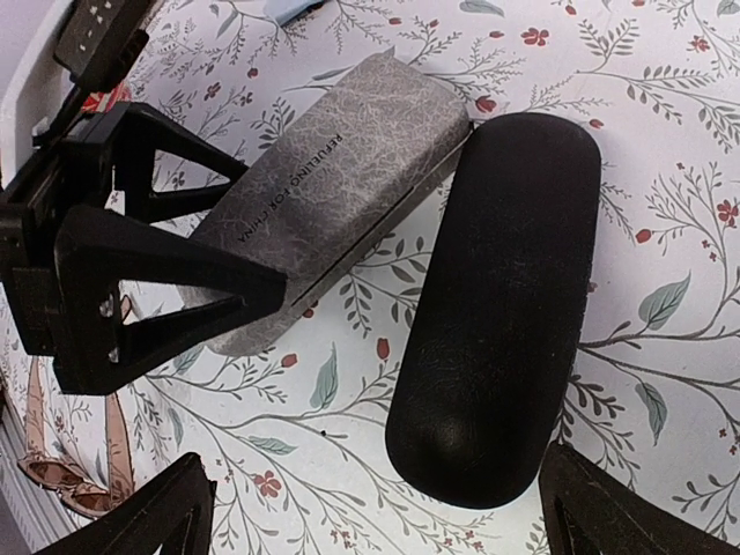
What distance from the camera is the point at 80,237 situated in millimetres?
83

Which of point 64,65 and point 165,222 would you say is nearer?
point 64,65

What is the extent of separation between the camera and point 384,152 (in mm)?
159

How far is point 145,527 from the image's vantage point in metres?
0.061

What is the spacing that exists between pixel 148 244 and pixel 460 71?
0.183 metres

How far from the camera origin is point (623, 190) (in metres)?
0.153

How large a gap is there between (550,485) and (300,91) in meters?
0.247

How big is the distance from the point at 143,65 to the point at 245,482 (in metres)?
0.413

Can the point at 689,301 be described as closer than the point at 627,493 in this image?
No

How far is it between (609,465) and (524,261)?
95 millimetres

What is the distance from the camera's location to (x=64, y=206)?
0.387 feet

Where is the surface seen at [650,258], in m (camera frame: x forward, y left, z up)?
(0.143, -0.122, 0.007)

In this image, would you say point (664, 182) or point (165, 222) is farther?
point (165, 222)

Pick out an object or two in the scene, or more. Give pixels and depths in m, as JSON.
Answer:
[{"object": "black oval case", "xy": [497, 313], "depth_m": 0.126}, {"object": "grey rectangular case", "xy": [330, 191], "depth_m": 0.163}]

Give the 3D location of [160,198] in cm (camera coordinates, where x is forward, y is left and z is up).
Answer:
(19.3, 11.6, 4.2)

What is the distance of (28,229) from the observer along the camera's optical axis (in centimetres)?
8.6

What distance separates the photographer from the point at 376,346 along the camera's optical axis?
0.177 m

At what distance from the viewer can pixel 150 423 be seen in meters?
0.214
